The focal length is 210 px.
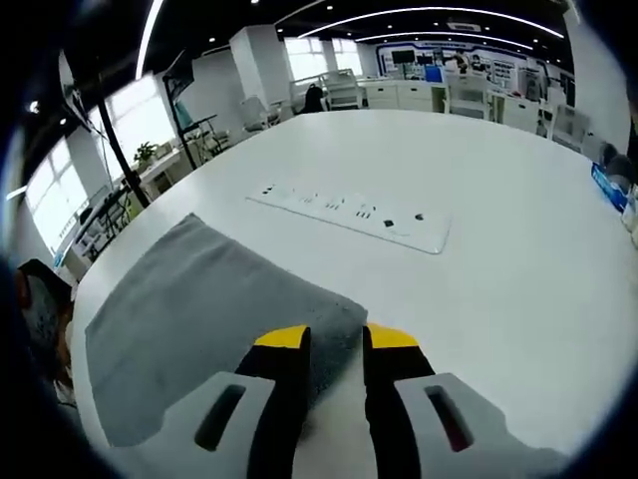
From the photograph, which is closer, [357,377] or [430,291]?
[357,377]

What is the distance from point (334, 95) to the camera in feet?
7.80

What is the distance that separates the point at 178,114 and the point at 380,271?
77.47 inches

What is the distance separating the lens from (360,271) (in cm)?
17.5

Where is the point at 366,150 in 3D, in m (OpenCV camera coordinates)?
(0.072, -0.157, 0.376)

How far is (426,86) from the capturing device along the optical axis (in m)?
1.76

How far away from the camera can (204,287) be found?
194mm

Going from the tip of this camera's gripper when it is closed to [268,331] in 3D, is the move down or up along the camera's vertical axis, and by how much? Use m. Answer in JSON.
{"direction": "down", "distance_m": 0.023}

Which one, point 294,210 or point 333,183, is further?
point 333,183

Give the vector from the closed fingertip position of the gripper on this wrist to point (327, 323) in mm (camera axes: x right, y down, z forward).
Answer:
(-12, 9, 10)

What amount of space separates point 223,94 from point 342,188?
5037 mm

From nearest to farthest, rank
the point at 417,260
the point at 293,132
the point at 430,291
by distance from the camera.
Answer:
the point at 430,291 < the point at 417,260 < the point at 293,132

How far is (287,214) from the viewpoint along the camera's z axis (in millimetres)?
264

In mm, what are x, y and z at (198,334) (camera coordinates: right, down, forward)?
(-120, 95, 150)

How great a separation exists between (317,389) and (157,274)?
0.28 meters

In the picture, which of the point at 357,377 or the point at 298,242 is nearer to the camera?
the point at 357,377

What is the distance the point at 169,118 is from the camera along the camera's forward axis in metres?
2.96

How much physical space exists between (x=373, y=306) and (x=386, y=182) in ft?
0.60

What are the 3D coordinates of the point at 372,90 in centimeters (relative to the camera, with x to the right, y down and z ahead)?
(55.8, -180.7, 218.8)

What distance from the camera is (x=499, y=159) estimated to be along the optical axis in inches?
10.78

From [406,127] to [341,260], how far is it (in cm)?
44.0

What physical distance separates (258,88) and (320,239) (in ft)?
14.74

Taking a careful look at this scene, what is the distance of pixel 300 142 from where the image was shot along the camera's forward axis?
20.02 inches

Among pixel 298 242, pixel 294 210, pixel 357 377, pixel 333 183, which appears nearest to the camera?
pixel 357 377

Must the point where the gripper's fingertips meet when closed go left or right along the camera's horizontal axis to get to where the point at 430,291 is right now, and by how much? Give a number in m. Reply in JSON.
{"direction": "right", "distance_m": 0.067}

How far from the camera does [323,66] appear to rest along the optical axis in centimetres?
465.8

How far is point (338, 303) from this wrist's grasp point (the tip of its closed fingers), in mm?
22
